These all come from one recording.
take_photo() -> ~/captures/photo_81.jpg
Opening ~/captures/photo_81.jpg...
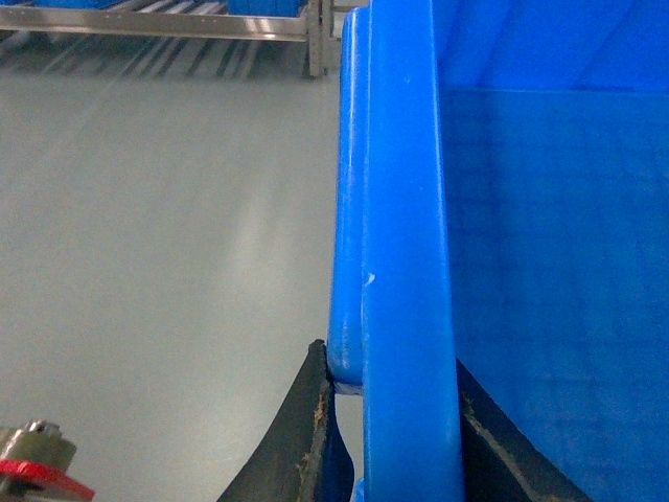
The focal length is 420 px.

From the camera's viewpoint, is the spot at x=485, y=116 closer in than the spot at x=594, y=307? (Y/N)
N.
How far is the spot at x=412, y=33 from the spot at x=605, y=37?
About 20.6 cm.
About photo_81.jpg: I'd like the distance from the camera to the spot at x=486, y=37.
About 22.8 cm.
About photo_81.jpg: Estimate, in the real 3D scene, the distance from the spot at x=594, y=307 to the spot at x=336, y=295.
About 20.8 cm.
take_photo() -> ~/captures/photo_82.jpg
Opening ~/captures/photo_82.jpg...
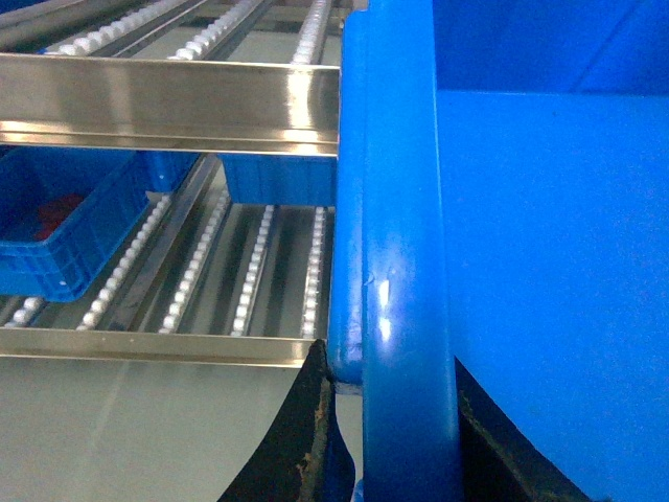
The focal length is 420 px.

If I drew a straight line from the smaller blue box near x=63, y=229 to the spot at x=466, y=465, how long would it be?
About 96.7 cm.
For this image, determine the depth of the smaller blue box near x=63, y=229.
About 83.8 cm.
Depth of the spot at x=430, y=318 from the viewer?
About 7.2 cm.
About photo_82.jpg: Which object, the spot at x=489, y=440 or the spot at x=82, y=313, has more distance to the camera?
The spot at x=82, y=313.
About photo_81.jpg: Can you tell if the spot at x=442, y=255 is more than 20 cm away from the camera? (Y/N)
N.
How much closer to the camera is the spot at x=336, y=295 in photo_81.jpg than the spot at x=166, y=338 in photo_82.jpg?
80.3 cm.
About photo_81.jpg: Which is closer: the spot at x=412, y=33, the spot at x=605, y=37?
The spot at x=412, y=33.
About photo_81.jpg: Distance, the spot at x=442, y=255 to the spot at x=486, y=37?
About 20.7 cm.
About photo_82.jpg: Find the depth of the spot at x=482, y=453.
About 6.8 cm.
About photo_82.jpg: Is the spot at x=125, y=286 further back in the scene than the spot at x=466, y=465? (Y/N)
Y.
